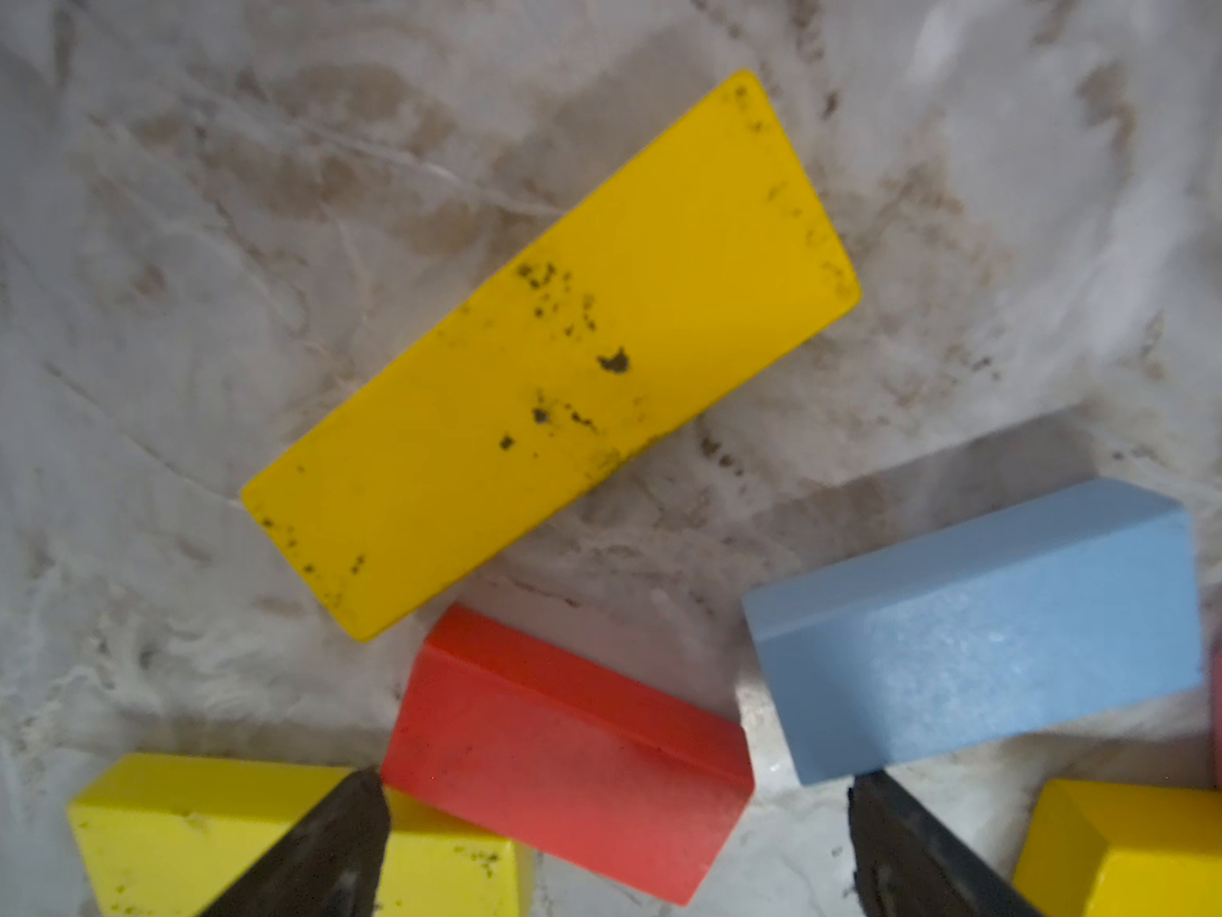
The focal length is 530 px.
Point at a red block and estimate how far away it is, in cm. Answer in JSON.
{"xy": [537, 745], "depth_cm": 9.1}
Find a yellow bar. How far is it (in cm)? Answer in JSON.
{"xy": [690, 271], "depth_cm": 7.0}
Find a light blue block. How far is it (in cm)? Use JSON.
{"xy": [1016, 623], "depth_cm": 7.8}
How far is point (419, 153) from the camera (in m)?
0.083
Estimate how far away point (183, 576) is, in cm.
10.6
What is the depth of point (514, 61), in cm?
7.8
